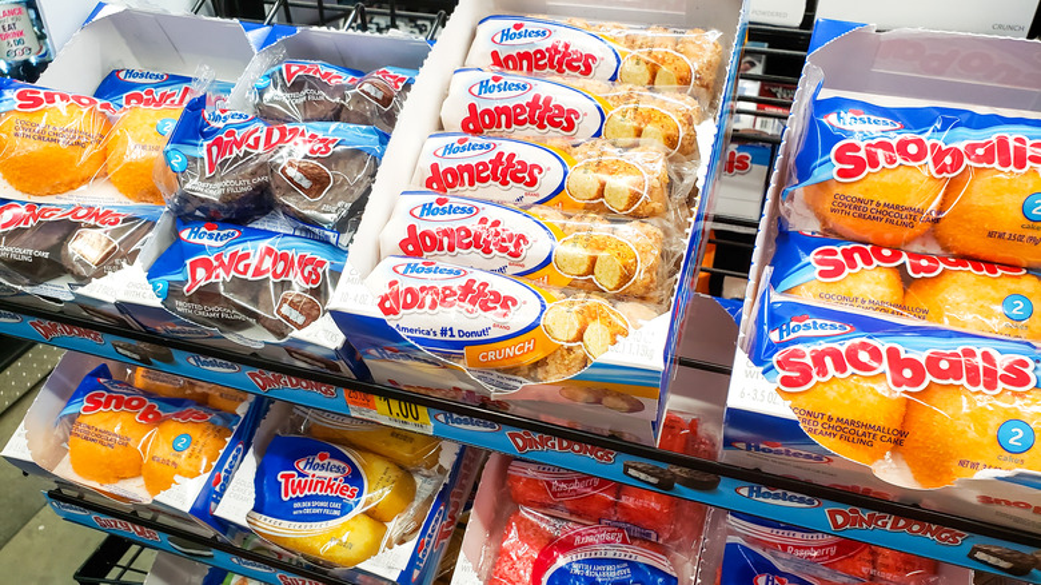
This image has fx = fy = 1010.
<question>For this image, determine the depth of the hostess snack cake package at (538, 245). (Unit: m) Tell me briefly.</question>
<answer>The z-distance from the camera to the hostess snack cake package at (538, 245) is 0.631 metres.</answer>
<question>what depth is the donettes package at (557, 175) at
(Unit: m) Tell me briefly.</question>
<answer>Seen from the camera, the donettes package at (557, 175) lies at a depth of 0.666 metres.</answer>
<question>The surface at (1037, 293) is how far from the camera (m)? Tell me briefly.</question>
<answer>The range from the camera to the surface at (1037, 293) is 0.585 metres.</answer>
